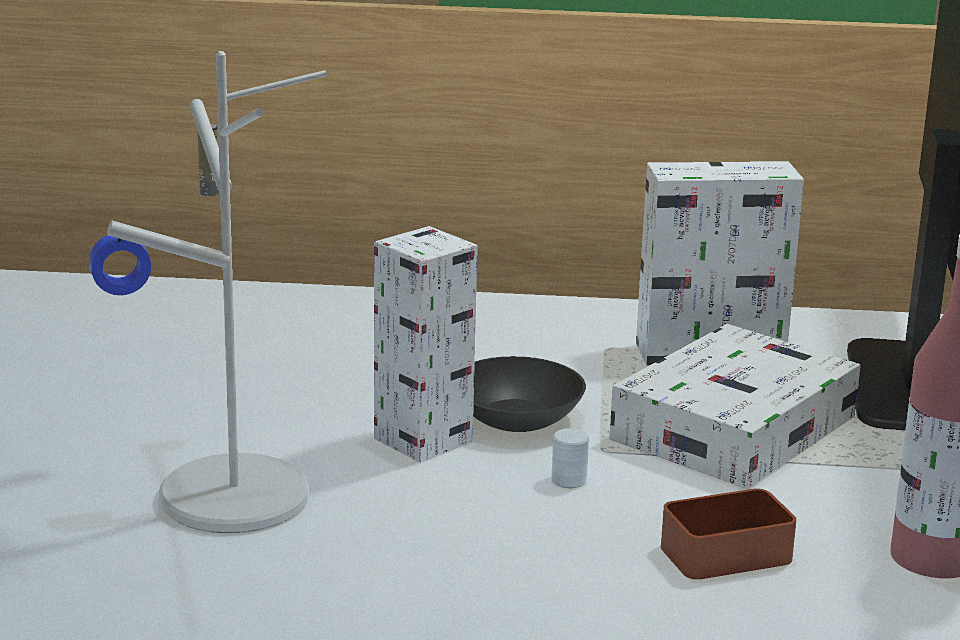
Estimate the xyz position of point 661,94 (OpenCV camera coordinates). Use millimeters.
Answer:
(223, -277, 2210)

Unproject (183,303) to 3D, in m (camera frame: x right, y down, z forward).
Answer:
(-0.347, -0.019, 2.104)

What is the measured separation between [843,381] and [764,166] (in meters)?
0.266

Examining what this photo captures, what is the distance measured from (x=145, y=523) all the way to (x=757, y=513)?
1.813 feet

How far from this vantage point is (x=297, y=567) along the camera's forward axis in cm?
155.4

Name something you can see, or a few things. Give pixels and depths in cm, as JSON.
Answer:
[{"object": "cylinder", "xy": [570, 458], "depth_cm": 168.7}]

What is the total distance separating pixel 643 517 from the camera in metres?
1.652

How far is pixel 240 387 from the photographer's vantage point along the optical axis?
6.208 feet

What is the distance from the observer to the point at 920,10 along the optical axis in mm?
2929

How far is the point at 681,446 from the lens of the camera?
1.739 metres

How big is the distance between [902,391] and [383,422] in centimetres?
55.6

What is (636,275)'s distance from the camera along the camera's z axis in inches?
90.66

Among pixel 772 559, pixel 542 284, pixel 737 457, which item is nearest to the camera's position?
pixel 772 559

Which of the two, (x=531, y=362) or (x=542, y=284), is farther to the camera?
(x=542, y=284)

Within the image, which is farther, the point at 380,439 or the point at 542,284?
the point at 542,284

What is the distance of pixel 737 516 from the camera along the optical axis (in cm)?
162.3

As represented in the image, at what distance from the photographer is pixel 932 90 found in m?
2.065

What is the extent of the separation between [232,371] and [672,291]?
1.779 feet
